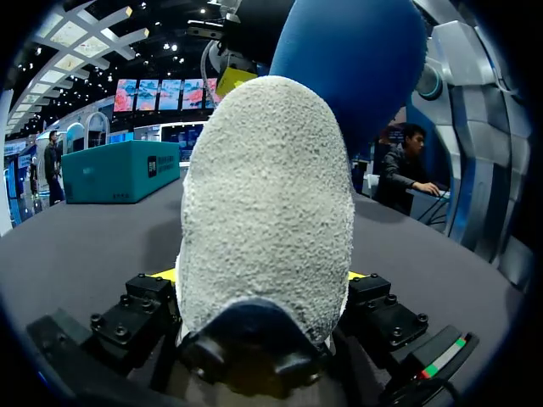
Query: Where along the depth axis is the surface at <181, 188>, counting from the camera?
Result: 482 millimetres
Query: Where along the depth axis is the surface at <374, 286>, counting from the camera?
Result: 62 millimetres
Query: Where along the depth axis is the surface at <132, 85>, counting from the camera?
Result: 3436 millimetres
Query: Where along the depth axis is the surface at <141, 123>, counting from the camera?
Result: 3972 millimetres
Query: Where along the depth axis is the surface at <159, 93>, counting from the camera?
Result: 3859 millimetres
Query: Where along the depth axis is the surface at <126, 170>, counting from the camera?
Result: 297 millimetres
